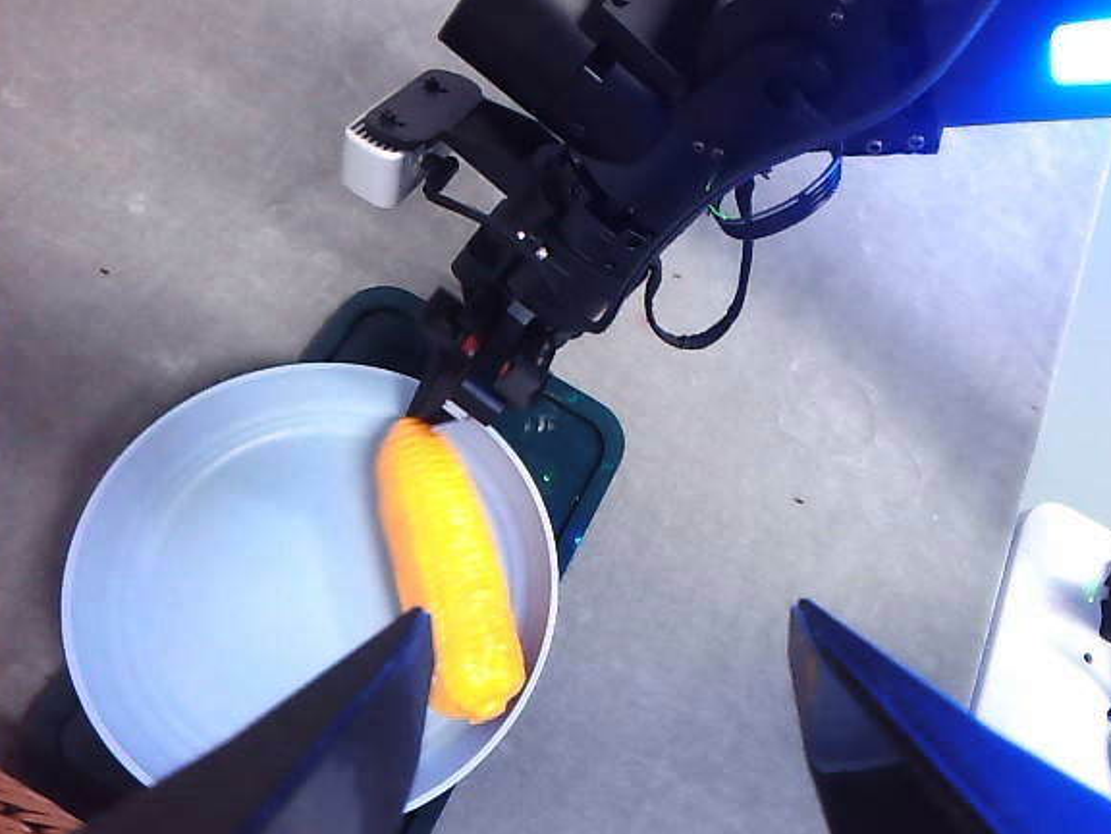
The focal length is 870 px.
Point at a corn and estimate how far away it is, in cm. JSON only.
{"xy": [450, 564], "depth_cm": 38.1}
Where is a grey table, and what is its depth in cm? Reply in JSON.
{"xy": [178, 147], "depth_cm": 47.2}
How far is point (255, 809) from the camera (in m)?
0.075
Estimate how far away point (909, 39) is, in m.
0.223
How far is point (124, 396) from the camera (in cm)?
41.9
